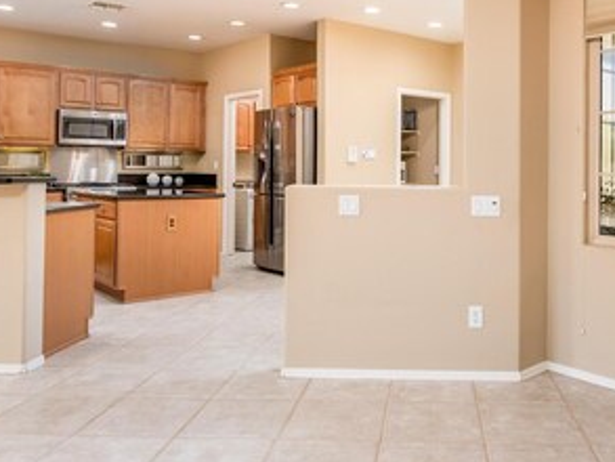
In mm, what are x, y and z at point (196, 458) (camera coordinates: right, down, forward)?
(-412, 879, 2693)

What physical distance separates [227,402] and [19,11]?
17.7 feet

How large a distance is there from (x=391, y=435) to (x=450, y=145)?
5752 millimetres

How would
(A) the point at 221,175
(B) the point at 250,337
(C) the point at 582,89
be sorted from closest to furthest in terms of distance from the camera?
(C) the point at 582,89
(B) the point at 250,337
(A) the point at 221,175

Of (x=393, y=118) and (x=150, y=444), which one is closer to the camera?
(x=150, y=444)

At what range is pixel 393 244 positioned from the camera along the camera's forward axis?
3.60 m

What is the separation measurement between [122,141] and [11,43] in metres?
1.55

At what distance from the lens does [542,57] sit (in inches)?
138

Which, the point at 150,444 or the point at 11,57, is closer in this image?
the point at 150,444

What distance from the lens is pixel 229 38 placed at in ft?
26.2

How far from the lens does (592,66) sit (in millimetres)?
3375

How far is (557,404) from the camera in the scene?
312 cm

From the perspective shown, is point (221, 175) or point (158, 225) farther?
point (221, 175)

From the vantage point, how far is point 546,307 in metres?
3.62

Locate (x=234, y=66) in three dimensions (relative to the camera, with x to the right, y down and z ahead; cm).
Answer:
(-86, -203, 832)

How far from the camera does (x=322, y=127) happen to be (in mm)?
6877

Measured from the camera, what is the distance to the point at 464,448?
105 inches

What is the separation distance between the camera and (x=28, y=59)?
8.05 m

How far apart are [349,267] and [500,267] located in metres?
0.82

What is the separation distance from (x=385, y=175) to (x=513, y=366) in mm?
4082

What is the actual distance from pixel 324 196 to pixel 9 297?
1.82 m

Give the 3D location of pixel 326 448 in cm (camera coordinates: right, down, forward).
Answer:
(9, 88, 273)

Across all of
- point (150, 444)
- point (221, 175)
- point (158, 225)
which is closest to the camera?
point (150, 444)
